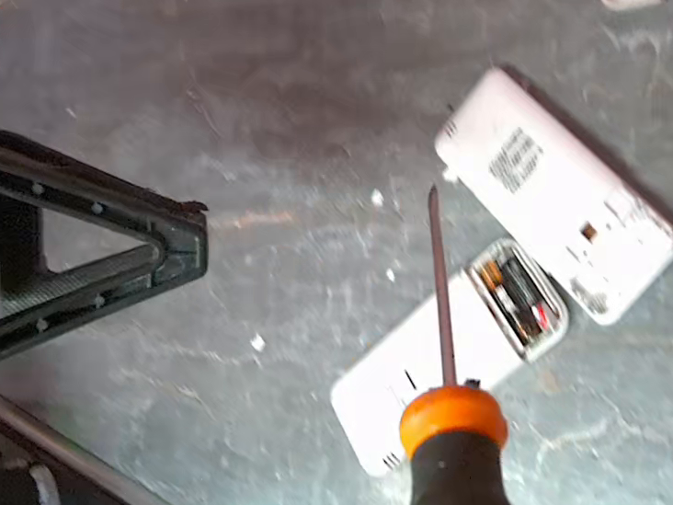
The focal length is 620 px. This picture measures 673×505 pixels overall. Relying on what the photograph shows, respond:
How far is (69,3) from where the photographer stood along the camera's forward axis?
1.883 feet

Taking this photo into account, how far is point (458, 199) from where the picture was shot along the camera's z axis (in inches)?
13.07

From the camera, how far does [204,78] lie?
18.26 inches

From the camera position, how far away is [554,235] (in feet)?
0.920

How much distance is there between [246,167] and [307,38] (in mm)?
88

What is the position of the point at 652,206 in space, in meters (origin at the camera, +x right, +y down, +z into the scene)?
(0.149, -0.020, 0.269)

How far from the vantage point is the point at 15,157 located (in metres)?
0.196

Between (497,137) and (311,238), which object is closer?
(497,137)

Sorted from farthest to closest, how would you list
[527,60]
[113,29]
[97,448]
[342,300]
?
[113,29]
[97,448]
[342,300]
[527,60]

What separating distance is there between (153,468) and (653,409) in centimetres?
32.3

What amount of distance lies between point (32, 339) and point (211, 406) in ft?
0.771

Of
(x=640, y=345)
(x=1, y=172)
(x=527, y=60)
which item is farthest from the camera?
(x=527, y=60)

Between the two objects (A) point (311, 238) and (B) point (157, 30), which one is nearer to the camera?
(A) point (311, 238)

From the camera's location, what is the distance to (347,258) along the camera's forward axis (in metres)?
0.371

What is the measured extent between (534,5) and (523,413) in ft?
0.657

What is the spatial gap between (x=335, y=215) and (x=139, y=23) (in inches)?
9.62

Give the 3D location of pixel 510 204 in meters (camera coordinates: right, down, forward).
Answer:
(0.087, -0.022, 0.296)

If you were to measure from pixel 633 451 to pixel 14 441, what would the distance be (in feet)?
1.477

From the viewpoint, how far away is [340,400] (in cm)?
34.2

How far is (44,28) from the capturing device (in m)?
0.590

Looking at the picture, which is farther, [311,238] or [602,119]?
[311,238]

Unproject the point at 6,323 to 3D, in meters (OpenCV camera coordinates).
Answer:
(-0.087, 0.018, 0.192)

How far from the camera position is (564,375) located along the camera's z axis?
0.285 meters
